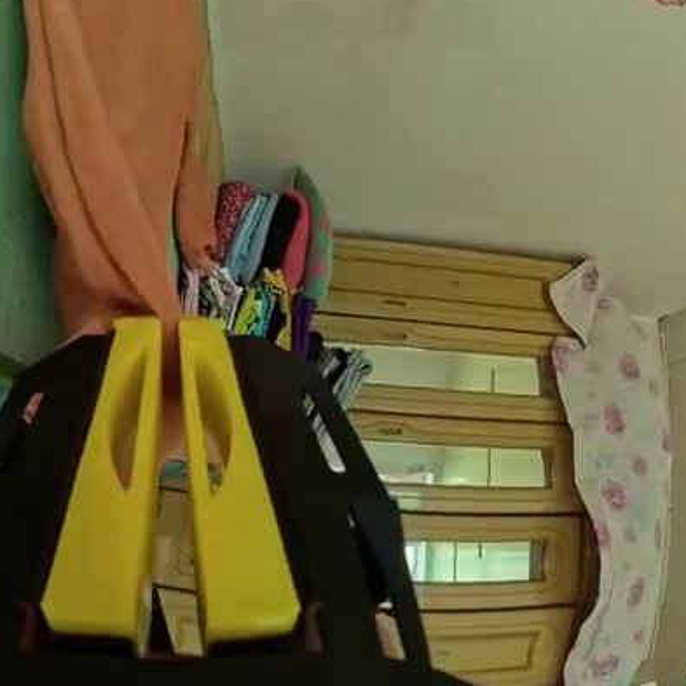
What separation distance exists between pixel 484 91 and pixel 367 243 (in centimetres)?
92.3

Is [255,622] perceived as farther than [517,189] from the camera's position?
No

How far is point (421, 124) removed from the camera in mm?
1582

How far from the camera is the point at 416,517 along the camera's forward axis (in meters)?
1.991

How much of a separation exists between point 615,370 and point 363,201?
58.03 inches

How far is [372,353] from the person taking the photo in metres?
2.145

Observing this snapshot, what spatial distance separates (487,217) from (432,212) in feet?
0.838

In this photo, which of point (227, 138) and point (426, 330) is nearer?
point (227, 138)

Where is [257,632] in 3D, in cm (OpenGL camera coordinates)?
(-1.0, -4.1, -6.2)

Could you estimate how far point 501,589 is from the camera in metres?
1.976

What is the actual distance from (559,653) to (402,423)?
1316 millimetres

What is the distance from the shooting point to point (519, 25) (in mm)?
1194

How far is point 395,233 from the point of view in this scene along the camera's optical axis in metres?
2.225

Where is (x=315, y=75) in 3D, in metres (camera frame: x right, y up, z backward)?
(-0.041, 0.790, -1.359)

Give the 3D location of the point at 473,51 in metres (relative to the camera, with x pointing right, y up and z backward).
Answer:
(0.427, 0.809, -1.285)

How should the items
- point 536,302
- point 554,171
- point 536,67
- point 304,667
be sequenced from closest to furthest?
point 304,667
point 536,67
point 554,171
point 536,302

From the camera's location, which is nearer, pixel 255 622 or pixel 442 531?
pixel 255 622

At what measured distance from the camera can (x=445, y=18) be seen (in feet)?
3.859

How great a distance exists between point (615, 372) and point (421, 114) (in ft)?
5.186

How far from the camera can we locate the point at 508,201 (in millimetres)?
2008

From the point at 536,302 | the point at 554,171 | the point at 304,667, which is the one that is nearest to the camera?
the point at 304,667

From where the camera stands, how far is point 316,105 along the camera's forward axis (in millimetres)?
1478

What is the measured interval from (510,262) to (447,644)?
169.4cm
